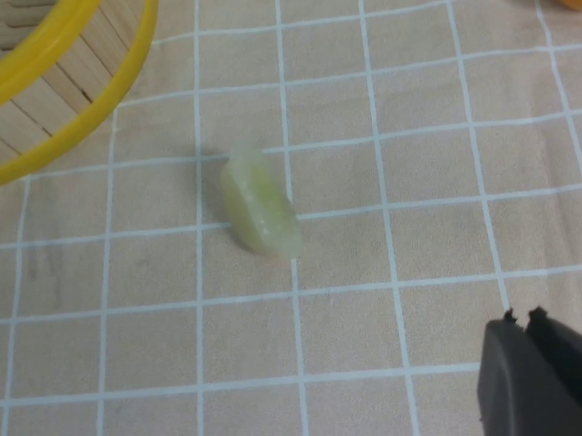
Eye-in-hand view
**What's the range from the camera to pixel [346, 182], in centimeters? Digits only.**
29.2

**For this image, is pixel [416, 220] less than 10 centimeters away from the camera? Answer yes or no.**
no

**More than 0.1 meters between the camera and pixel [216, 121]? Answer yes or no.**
yes

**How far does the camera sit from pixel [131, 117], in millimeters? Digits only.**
327

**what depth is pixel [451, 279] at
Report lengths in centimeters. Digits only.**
26.6

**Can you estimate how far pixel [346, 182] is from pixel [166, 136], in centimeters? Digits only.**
10.9

